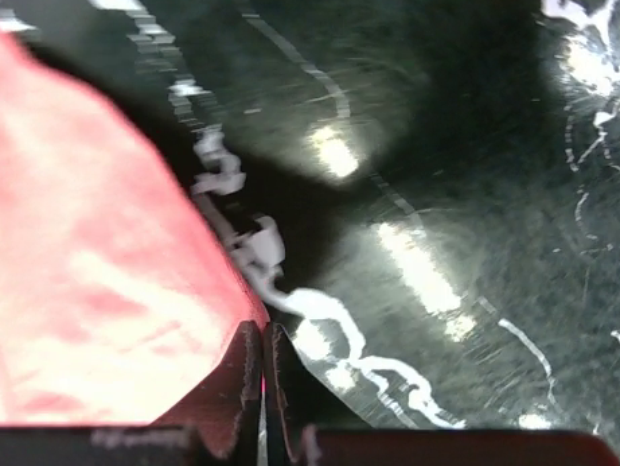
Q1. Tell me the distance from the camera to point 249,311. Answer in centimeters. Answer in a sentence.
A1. Measured from the camera, point 249,311 is 19.7 centimeters away.

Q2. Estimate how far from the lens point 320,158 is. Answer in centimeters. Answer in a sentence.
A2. Point 320,158 is at a depth of 16.9 centimeters.

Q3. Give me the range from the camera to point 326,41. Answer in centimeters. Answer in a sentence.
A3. The camera sees point 326,41 at a depth of 15.3 centimeters.

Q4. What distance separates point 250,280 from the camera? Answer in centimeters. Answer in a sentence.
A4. Point 250,280 lies at roughly 19.9 centimeters from the camera.

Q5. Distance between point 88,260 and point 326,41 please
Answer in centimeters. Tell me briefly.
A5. Straight-line distance, point 88,260 to point 326,41: 12.9 centimeters.

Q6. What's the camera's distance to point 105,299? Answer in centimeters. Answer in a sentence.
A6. The range from the camera to point 105,299 is 21.6 centimeters.

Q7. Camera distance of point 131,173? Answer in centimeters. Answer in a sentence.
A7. The depth of point 131,173 is 18.9 centimeters.

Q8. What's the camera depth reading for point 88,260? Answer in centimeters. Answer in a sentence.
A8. The range from the camera to point 88,260 is 21.0 centimeters.

